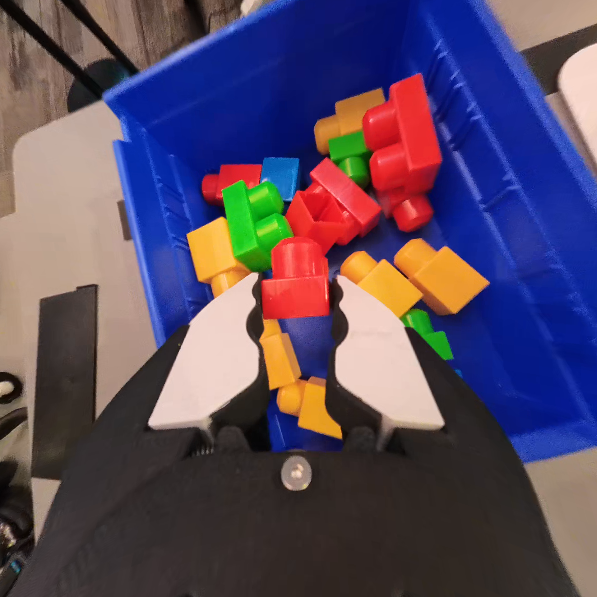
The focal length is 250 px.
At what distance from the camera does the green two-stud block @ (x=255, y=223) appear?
The depth is 17.6 centimetres.

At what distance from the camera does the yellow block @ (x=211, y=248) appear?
The depth is 17.5 centimetres.

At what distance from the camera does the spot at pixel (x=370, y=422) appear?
The depth is 6.4 centimetres.

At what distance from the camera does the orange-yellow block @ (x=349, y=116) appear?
The depth is 20.2 centimetres.

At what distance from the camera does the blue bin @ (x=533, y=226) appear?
The depth is 13.2 centimetres.

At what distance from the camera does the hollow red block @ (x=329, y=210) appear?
The depth is 19.3 centimetres.

